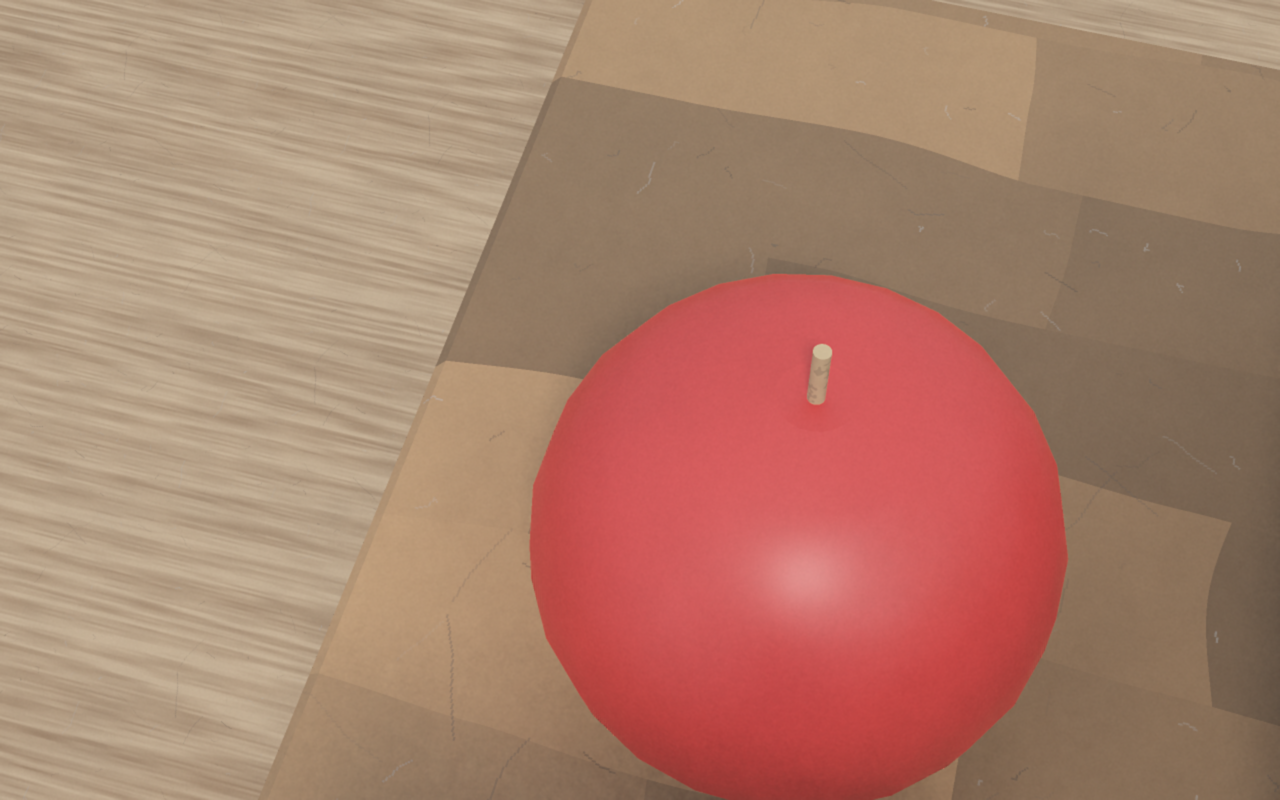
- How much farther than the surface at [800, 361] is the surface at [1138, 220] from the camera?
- 11.1 centimeters
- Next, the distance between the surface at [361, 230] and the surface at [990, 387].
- 103.5 centimeters
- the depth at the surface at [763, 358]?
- 28.7 centimeters
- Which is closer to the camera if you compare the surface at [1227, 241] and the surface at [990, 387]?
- the surface at [990, 387]
